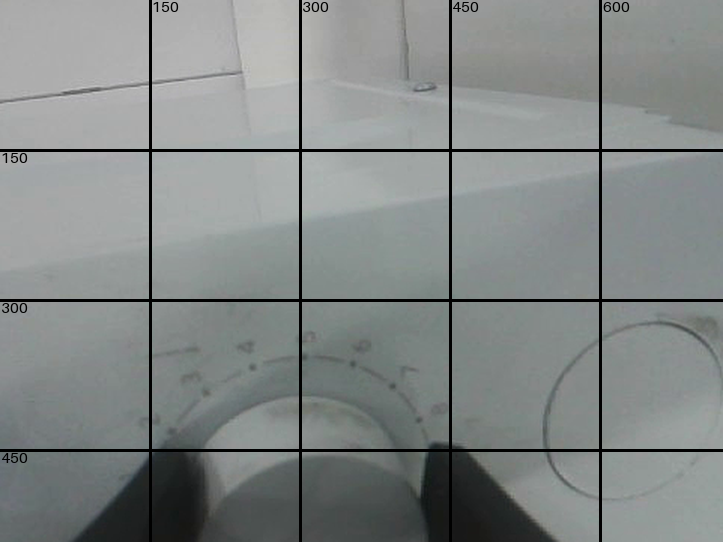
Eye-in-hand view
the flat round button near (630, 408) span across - 0.036 m
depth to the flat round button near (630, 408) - 0.136 m
